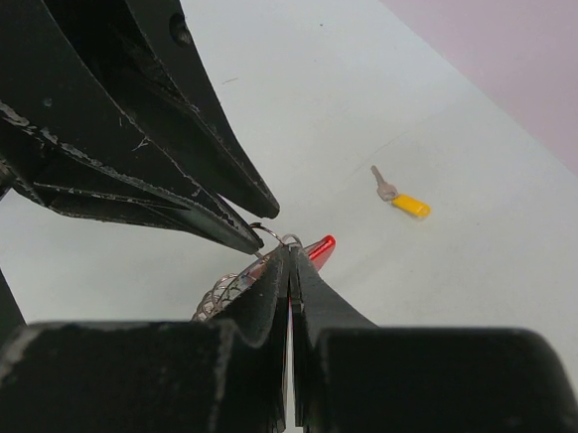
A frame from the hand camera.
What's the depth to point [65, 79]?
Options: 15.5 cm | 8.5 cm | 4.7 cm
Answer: 8.5 cm
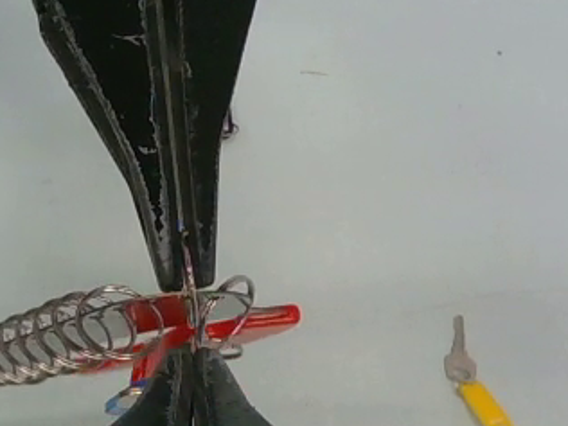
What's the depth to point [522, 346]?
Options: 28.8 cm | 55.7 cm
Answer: 55.7 cm
